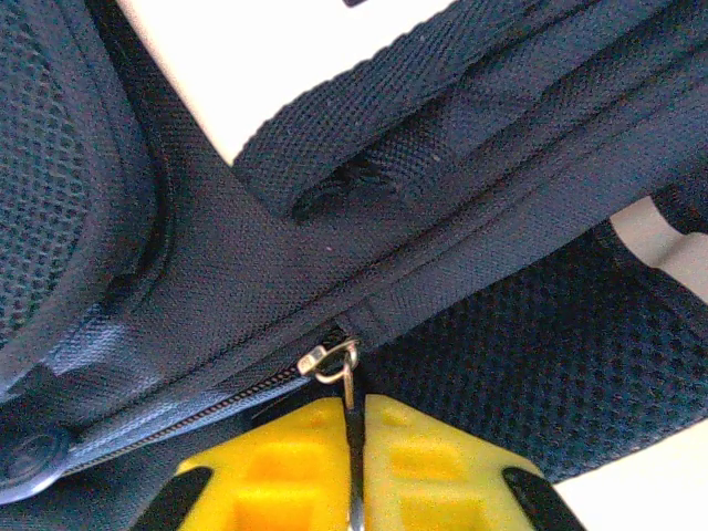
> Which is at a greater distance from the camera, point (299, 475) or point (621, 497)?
Point (621, 497).
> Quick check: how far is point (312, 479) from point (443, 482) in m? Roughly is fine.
Approximately 0.02m.
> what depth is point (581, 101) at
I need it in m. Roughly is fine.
Approximately 0.08m.
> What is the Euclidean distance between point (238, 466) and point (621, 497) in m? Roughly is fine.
Approximately 0.16m.
